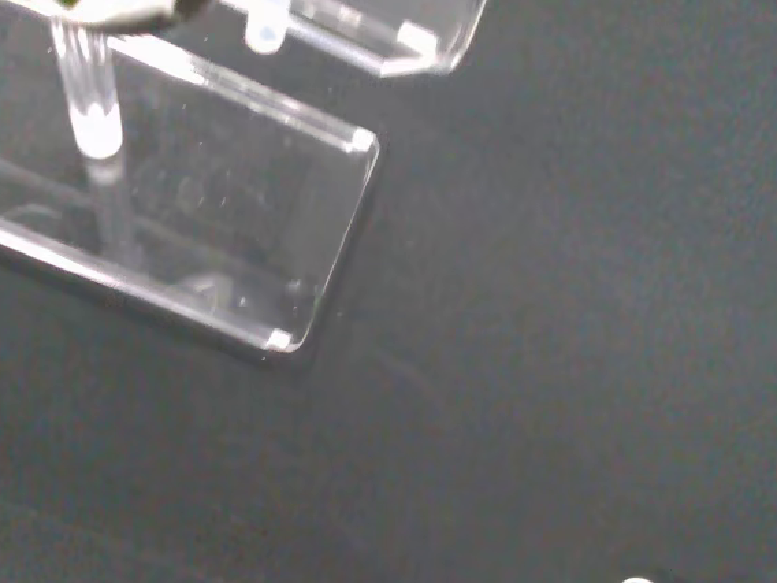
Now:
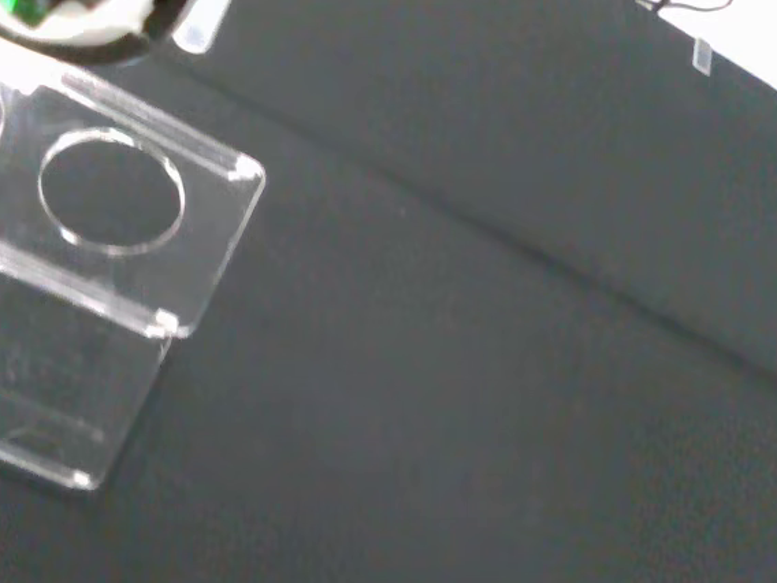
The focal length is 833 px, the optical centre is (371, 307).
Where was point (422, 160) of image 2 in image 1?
out of view
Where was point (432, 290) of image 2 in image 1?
[730, 82]
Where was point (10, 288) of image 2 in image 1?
[175, 93]
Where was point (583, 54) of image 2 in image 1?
out of view
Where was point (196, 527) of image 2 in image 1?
[426, 402]
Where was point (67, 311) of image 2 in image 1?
[248, 122]
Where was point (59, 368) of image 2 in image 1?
[243, 197]
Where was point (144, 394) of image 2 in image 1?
[350, 231]
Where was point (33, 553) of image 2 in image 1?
[227, 432]
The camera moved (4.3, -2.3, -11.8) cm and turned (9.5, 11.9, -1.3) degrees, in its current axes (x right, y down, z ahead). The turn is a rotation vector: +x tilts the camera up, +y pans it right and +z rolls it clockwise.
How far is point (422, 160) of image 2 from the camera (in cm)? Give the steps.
Match in image 1: out of view, so can't triangulate
Estimated depth ≈ 60.4 cm
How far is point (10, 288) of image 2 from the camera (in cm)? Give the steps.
Match in image 1: (175, 93)
Lens distortion: small
Corrected for the turn = (175, 93) rotated by (-9.5, -11.9, 1.3) degrees = (-7, 219)
Parallax in y = 219 - 288 = -69 px
Pixels from centre = 219 - 307 = -88 px
Depth = (focal length × move down - pixels from centre × move ahead) / parallax = (833 × (-2.3) - (-88) × (-11.8)) / (-69) = (-1915.9 - 1038.4) / (-69) = -2954.3 / (-69) = 42.8 cm
